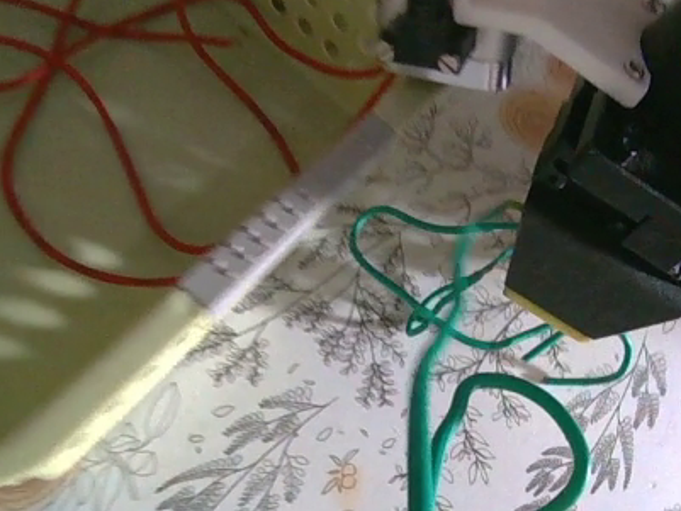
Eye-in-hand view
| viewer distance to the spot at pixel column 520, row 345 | 26 cm |
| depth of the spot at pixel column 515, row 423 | 24 cm |
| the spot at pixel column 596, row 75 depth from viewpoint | 16 cm |
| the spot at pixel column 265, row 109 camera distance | 30 cm |
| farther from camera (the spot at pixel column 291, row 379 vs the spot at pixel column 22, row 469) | the spot at pixel column 291, row 379 |
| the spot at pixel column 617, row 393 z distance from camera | 25 cm |
